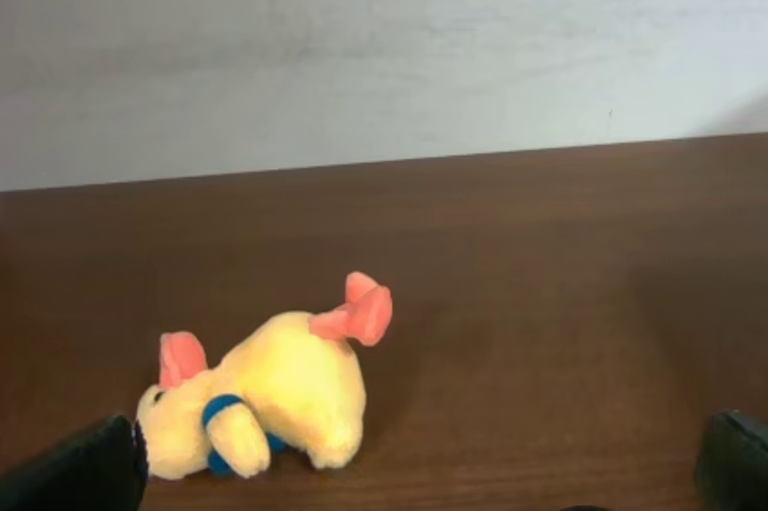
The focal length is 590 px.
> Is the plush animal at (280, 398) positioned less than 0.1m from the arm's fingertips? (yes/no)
No.
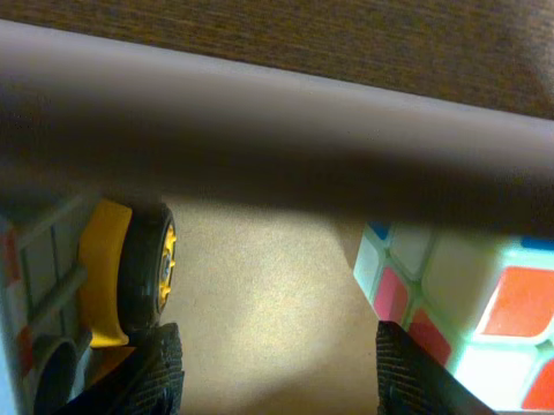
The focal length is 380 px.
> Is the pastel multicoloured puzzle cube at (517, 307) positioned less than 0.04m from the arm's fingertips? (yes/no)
No.
